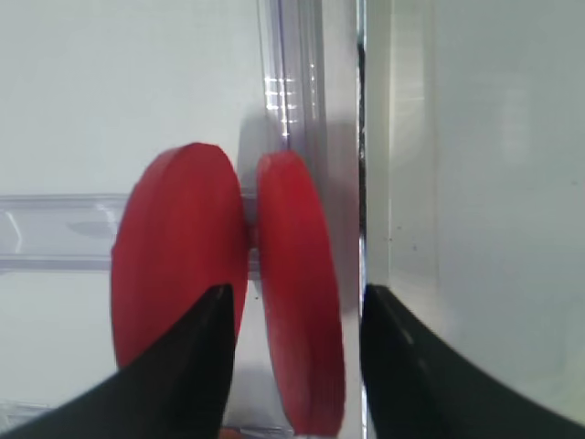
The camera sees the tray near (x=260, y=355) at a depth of 200 millimetres.
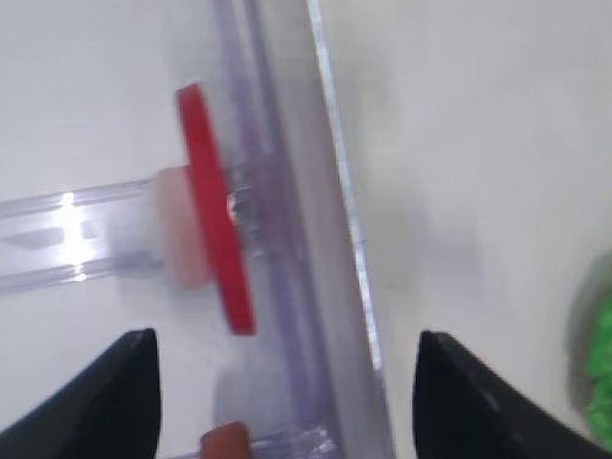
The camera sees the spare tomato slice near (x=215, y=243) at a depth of 157 millimetres.
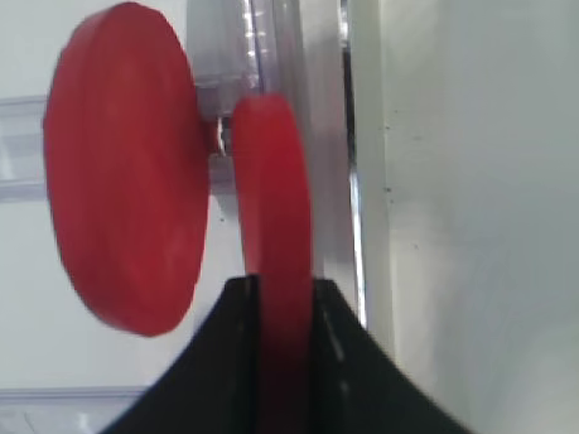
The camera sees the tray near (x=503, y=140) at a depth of 184 millimetres.
